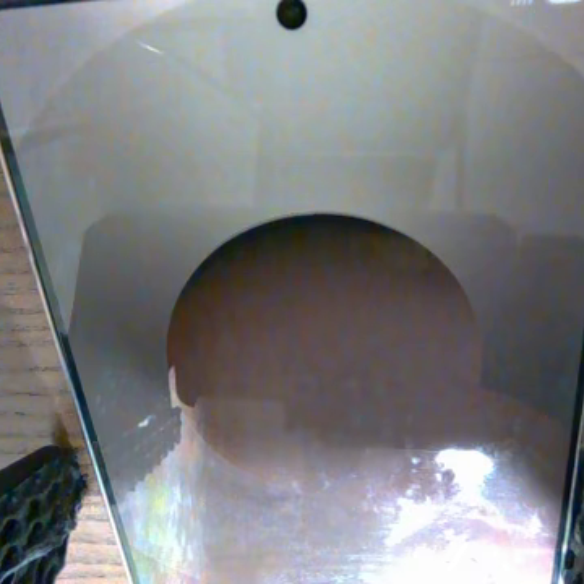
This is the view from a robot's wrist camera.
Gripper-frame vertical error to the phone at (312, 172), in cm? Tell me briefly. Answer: Around 5 centimetres up, I think.
